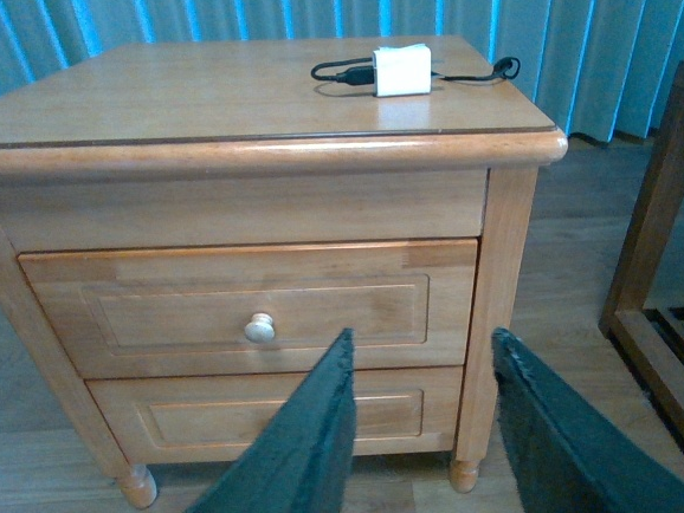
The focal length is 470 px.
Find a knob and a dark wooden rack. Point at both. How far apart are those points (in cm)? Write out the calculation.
Knob: pixel (259, 328), depth ≈ 39.1 cm
Dark wooden rack: pixel (656, 200), depth ≈ 69.6 cm
Difference in the image plane ≈ 52.9 cm
Depth difference = 69.6 - 39.1 = 30.5 cm
Total distance = √(difference in the image plane² + depth difference²) = √(52.9² + 30.5²) = 61.1 cm
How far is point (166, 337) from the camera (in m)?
0.419
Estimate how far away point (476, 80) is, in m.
0.429
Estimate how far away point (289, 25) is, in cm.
132.4
